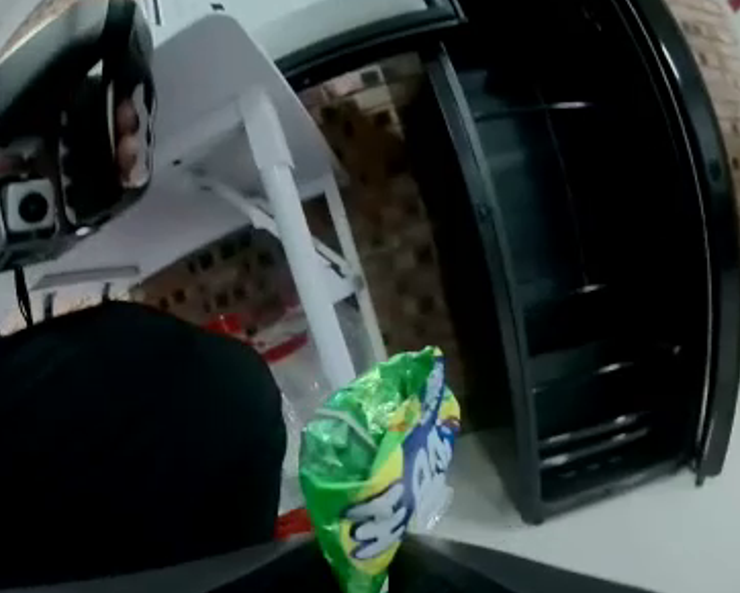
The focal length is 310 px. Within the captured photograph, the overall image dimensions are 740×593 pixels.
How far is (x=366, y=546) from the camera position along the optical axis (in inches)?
2.77

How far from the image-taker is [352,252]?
0.65 m

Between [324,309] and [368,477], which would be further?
[324,309]

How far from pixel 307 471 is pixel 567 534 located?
564 mm

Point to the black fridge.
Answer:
(597, 242)

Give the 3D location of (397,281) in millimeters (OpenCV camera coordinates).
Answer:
(65, -37, 740)

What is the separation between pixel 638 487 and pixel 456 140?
0.65 m

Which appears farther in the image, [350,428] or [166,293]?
[166,293]

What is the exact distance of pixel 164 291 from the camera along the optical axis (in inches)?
32.06

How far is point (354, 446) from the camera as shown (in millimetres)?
79

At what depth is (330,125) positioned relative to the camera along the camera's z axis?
2.330ft

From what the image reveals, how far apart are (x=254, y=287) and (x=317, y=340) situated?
537mm

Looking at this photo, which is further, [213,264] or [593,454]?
[213,264]

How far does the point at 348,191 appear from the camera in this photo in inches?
28.64

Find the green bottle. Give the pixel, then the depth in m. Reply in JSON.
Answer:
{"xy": [377, 469], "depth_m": 0.072}

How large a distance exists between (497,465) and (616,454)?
26.0 cm

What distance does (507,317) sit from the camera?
387 millimetres

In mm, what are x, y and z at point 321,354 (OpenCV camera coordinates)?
(-50, 59, 312)

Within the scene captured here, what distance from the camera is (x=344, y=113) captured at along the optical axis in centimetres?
70.3
